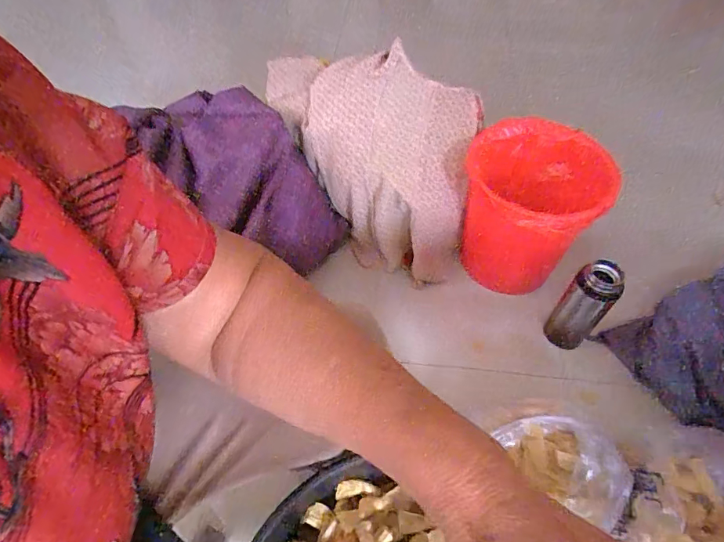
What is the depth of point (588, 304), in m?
0.745
